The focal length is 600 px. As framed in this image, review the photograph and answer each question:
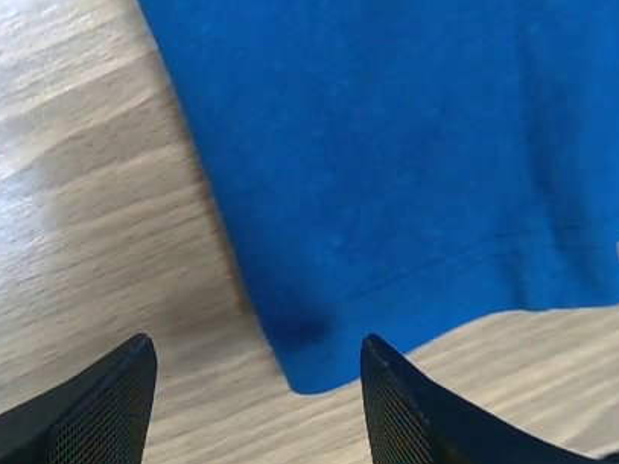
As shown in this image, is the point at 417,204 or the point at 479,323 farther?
the point at 479,323

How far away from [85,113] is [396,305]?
0.093 meters

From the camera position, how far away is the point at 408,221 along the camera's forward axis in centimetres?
15.6

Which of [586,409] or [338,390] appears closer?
[338,390]

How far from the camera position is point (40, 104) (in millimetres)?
127

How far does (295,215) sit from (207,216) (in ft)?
0.072

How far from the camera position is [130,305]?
0.152 metres

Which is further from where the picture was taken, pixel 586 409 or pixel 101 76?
pixel 586 409

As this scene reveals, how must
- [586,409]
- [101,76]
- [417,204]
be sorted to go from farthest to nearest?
[586,409]
[417,204]
[101,76]

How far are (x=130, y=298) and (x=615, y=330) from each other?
0.522ft

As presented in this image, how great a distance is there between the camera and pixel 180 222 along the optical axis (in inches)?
5.77

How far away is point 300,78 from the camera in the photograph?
133 mm

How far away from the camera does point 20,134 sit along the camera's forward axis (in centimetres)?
12.8

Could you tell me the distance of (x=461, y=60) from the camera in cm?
14.1

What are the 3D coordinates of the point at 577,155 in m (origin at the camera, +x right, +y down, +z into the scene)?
(0.066, -0.018, 0.151)

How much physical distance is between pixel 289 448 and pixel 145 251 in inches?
3.33

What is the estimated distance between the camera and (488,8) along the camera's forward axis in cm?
13.8

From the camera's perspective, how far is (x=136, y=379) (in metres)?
0.125

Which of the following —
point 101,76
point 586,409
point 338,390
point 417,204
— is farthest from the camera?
point 586,409

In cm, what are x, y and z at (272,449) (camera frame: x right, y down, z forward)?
(-1.2, 7.0, 18.7)

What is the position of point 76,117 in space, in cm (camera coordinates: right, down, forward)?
(-5.1, -2.5, 13.0)

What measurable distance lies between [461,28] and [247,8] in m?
0.049
